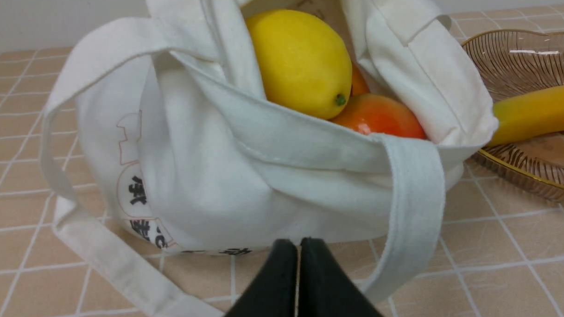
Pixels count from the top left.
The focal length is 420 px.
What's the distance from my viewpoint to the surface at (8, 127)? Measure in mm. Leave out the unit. 405
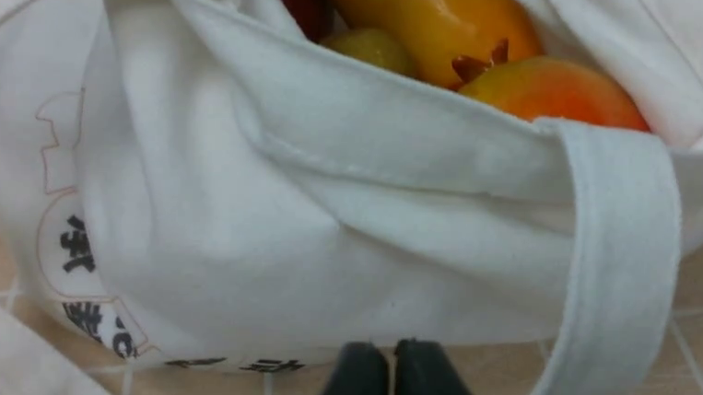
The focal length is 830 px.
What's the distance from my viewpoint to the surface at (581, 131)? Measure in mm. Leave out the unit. 169
